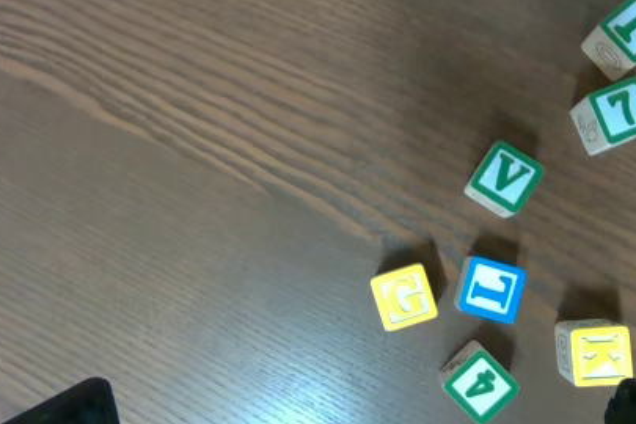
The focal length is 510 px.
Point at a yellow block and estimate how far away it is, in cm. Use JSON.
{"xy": [401, 286], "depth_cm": 27.6}
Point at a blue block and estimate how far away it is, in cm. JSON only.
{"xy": [490, 286], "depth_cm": 27.1}
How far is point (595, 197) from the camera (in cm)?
29.8
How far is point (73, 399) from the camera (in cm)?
8.5
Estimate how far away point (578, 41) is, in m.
0.30
